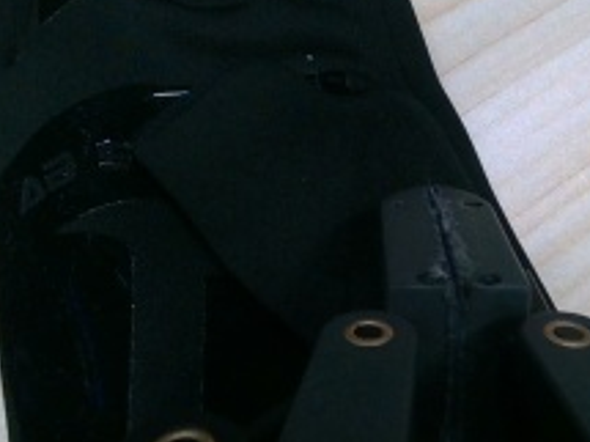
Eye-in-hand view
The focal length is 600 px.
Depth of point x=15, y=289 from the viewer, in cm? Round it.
about 10 centimetres

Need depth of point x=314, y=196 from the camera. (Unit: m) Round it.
about 0.10 metres

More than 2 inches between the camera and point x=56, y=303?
yes

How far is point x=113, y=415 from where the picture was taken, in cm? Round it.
about 9 centimetres

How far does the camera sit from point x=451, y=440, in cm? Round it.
about 7 centimetres

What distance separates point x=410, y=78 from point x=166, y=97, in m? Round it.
about 0.05 metres

